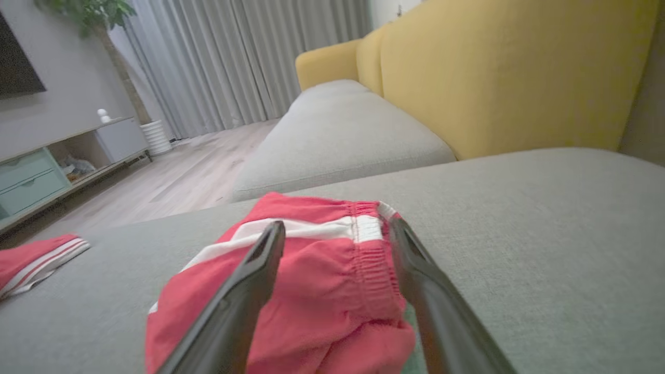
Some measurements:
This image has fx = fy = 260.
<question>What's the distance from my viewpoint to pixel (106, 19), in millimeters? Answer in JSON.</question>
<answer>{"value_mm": 2473}</answer>
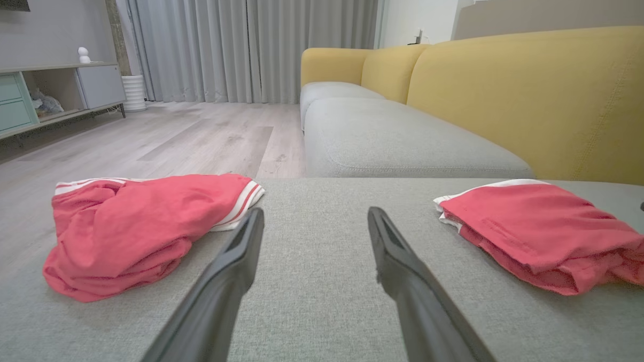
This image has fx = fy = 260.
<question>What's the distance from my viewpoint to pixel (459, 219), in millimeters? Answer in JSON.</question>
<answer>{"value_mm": 283}</answer>
